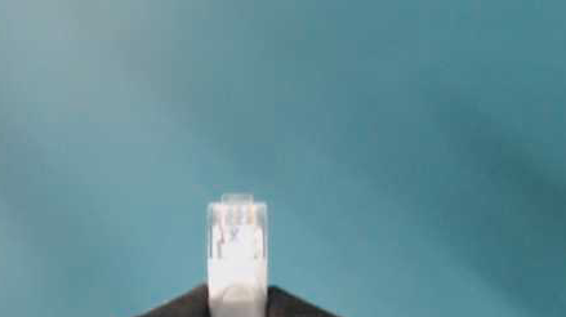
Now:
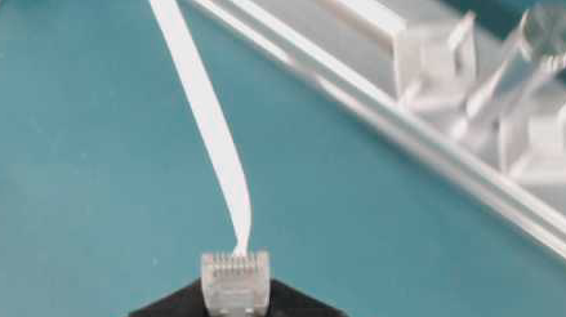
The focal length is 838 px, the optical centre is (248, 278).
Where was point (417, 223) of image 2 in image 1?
out of view
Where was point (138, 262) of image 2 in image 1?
out of view
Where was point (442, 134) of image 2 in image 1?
out of view
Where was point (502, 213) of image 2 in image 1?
out of view
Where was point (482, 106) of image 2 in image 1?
out of view
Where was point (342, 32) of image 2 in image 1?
out of view
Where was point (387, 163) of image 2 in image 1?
out of view
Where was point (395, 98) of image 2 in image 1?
out of view
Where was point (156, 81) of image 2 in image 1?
out of view
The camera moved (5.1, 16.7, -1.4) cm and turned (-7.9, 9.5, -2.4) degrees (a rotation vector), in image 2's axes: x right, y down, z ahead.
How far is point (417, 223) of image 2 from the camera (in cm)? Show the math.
Match in image 1: out of view, so can't triangulate
Depth by eye ≈ 24.8 cm
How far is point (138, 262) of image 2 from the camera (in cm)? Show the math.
Match in image 1: out of view, so can't triangulate
Depth by eye ≈ 25.0 cm
